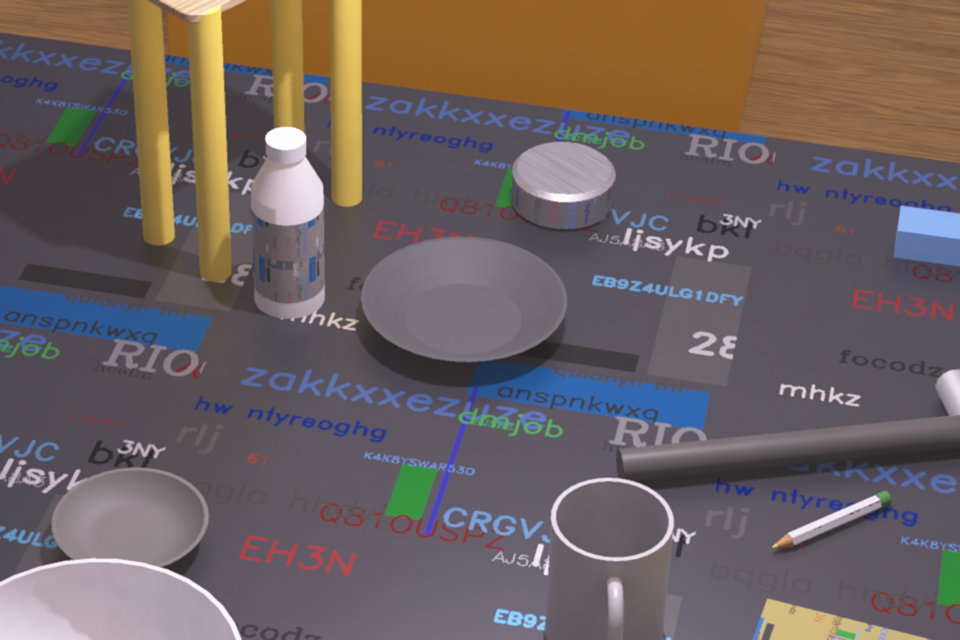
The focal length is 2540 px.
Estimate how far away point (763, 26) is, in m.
3.701
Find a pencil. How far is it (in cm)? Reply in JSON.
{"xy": [835, 520], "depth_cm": 179.8}
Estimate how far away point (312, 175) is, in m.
1.926
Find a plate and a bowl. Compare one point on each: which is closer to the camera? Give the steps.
Plate: pixel (464, 299), depth ≈ 199.8 cm
Bowl: pixel (131, 517), depth ≈ 178.9 cm
Compare the depths: 178.9 < 199.8
Closer to the camera: bowl
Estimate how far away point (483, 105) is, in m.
2.227
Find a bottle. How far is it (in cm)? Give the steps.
Position in the image: (287, 229)
Edge pixels: (252, 223), (323, 222)
Apparent span = √((323 - 252)² + (223 - 222)²) = 71 px
Physical span ≈ 5.4 cm
Depth = focal length · physical span / apparent span = 2540 · 5.4 / 71 = 193.2 cm
